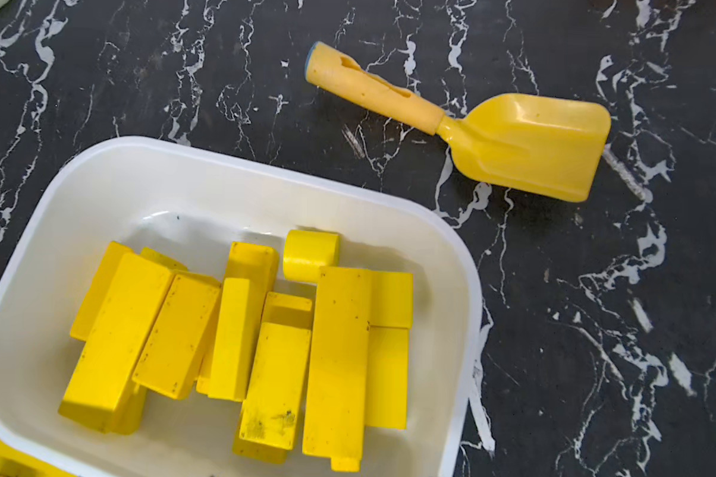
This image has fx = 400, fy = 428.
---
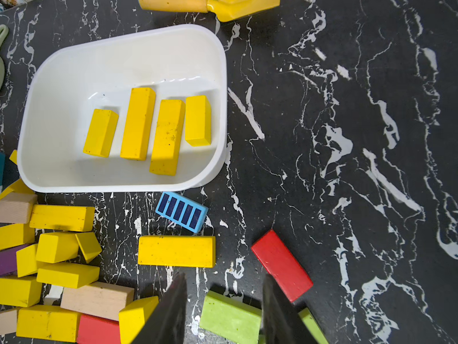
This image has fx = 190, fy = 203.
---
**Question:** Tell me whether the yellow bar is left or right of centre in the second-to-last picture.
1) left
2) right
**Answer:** 1

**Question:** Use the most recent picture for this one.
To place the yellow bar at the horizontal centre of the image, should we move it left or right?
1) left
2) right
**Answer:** 2

